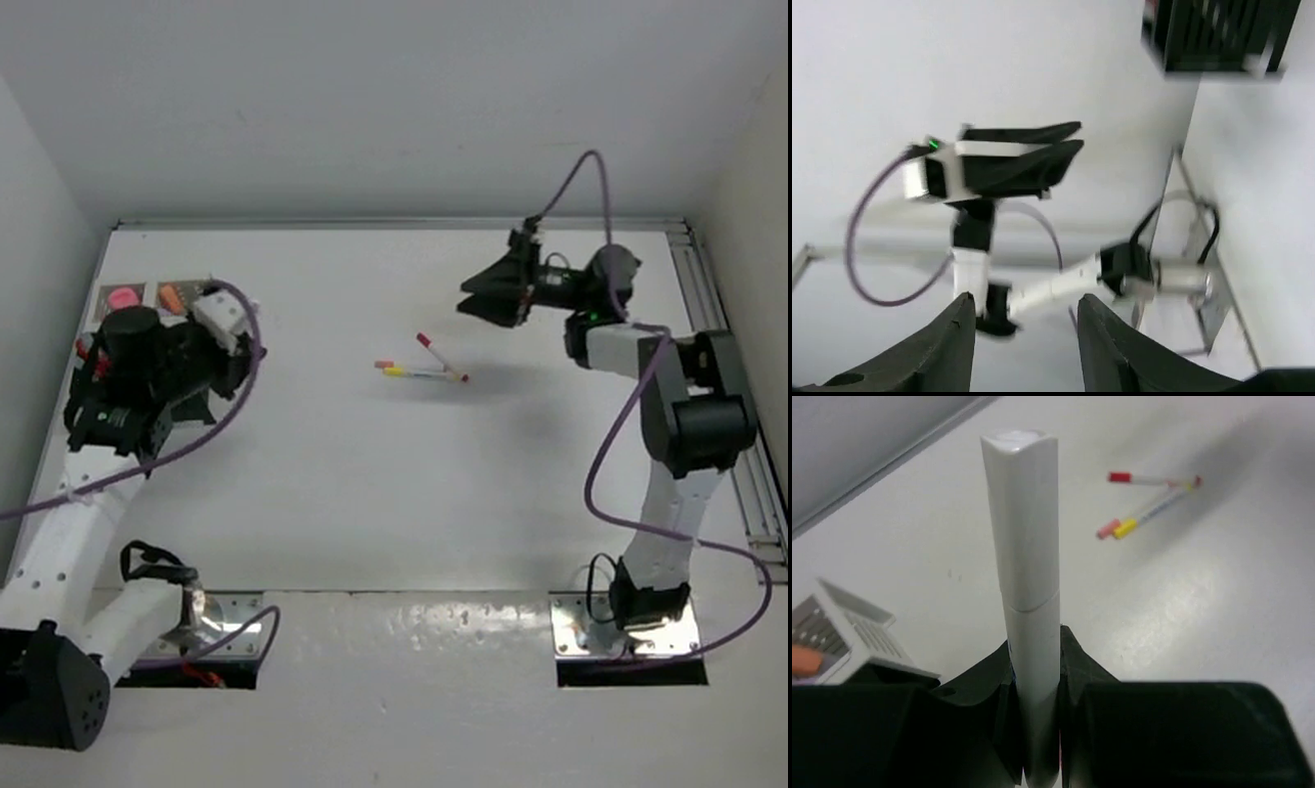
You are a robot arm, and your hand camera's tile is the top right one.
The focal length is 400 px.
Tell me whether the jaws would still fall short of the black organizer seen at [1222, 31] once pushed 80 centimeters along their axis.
No.
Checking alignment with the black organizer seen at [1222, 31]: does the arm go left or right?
Right.
